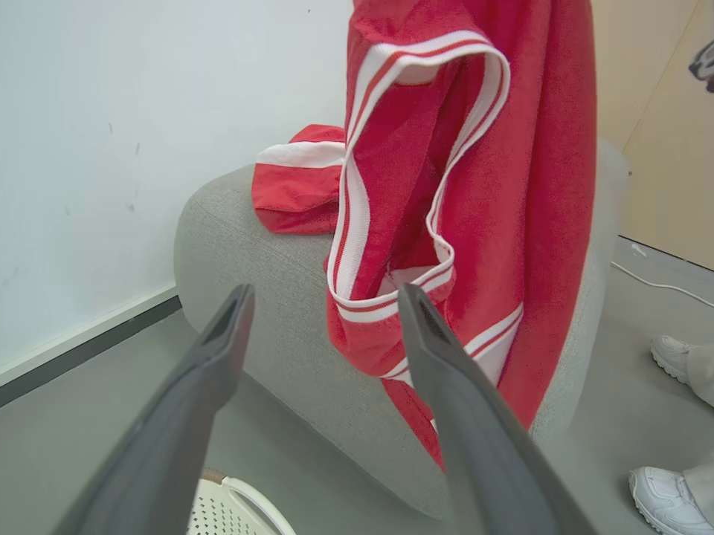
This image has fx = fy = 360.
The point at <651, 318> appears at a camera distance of 1028 mm.
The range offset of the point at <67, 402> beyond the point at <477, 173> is 320 mm.
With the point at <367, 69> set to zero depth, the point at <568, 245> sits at 42 mm.
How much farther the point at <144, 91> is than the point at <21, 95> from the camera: 122 mm.
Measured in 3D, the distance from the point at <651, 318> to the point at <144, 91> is 1308 mm.
